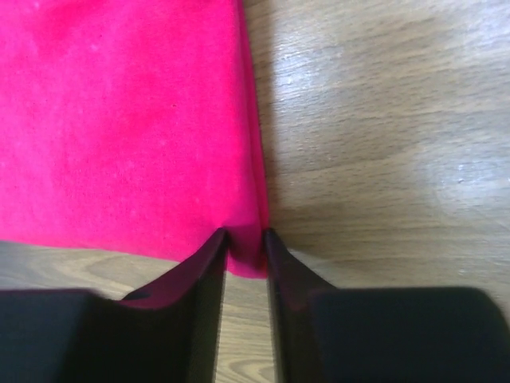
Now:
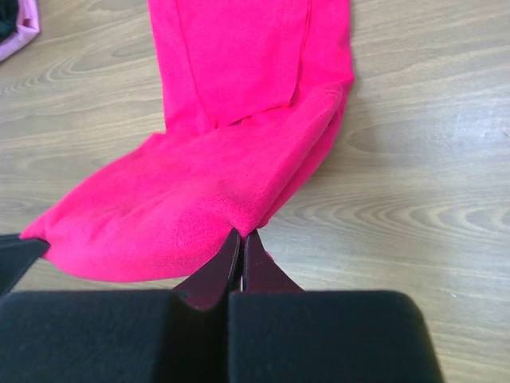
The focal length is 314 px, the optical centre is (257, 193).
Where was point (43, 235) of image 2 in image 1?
out of view
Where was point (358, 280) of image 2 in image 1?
out of view
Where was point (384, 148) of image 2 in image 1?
hidden
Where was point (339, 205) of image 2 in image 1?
hidden
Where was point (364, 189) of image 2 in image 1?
hidden
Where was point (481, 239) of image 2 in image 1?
out of view
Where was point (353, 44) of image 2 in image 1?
[272, 97]
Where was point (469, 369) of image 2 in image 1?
out of view
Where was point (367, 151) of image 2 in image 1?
hidden
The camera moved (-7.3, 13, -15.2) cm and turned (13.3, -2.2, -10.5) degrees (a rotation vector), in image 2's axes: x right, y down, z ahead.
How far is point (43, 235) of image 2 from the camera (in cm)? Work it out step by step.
Same point in image 1: out of view, so can't triangulate
Estimated depth ≈ 25.7 cm
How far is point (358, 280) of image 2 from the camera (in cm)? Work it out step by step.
Same point in image 1: out of view, so can't triangulate
Estimated depth ≈ 29.7 cm
